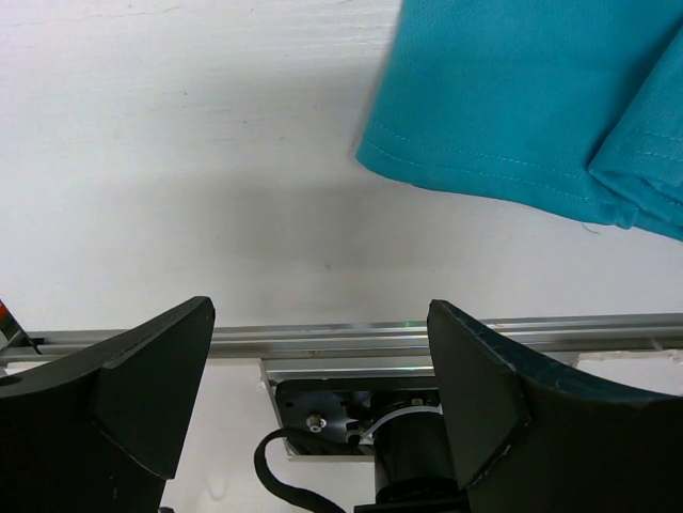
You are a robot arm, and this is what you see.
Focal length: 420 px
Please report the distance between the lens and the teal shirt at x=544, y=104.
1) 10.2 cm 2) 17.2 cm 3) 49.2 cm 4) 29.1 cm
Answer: 2) 17.2 cm
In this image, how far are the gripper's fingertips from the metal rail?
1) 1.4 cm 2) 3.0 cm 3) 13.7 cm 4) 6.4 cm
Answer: 3) 13.7 cm
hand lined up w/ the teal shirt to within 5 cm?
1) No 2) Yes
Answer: 1) No
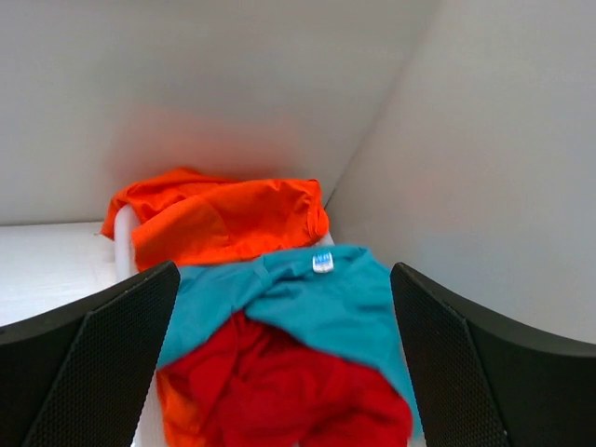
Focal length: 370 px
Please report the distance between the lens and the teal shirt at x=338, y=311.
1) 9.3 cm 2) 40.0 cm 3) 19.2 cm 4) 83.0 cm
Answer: 2) 40.0 cm
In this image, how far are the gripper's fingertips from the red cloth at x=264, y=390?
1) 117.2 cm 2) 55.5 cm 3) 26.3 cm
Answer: 3) 26.3 cm
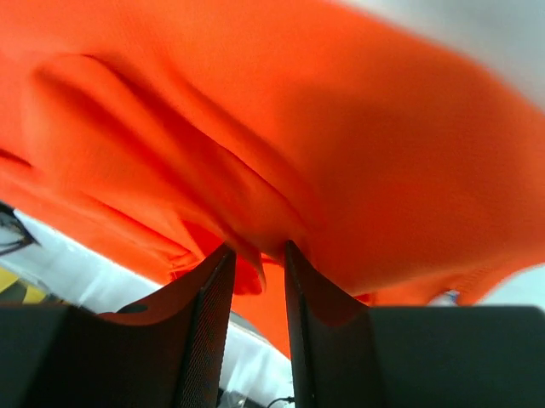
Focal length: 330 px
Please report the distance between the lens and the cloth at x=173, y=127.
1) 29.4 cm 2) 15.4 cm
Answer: 2) 15.4 cm
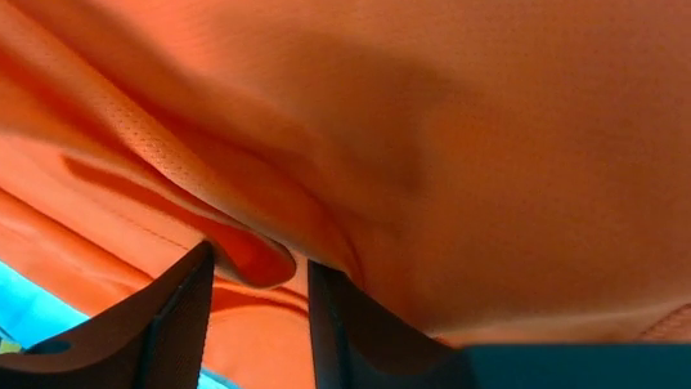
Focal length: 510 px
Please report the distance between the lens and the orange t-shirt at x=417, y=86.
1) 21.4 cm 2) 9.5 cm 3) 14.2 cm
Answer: 2) 9.5 cm
